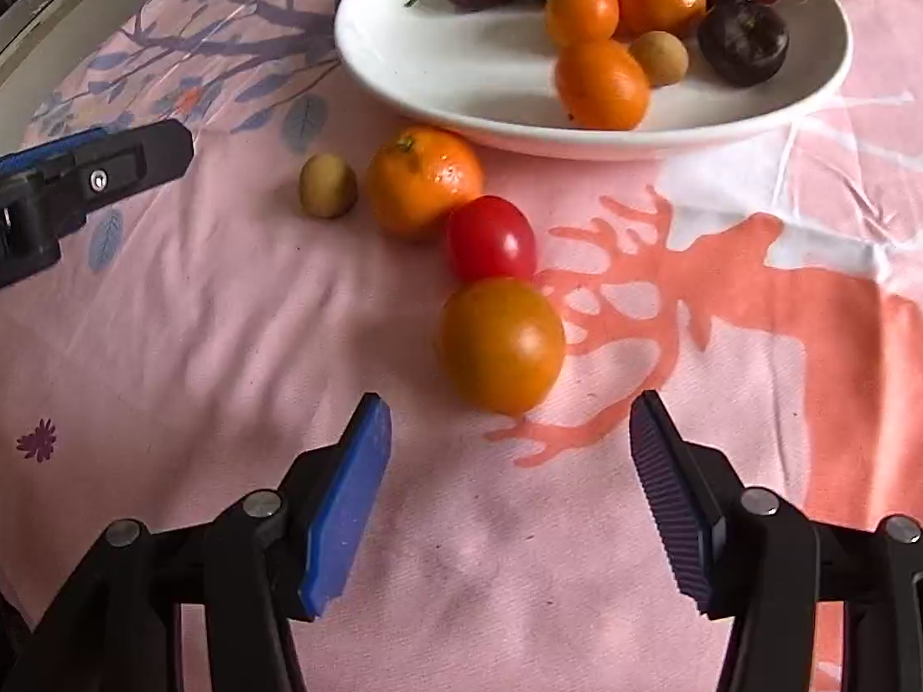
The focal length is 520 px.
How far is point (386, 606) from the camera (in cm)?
12.2
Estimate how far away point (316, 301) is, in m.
0.18
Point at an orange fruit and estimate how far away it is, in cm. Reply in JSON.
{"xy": [425, 173], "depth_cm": 16.2}
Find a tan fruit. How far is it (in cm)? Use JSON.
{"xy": [657, 52], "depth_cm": 19.5}
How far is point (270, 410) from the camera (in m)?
0.16
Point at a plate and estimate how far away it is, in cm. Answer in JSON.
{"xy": [476, 74], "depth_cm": 22.7}
